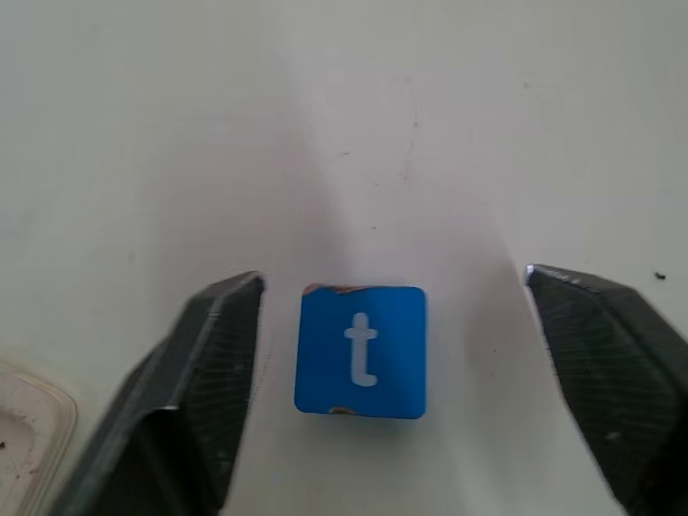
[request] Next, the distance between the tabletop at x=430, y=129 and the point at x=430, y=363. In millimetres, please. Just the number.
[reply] 68
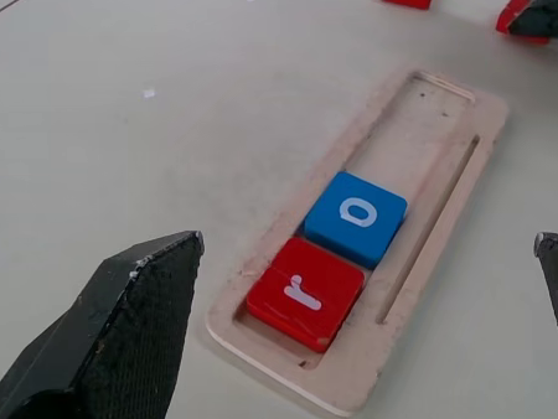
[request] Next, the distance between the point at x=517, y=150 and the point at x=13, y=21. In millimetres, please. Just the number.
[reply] 244
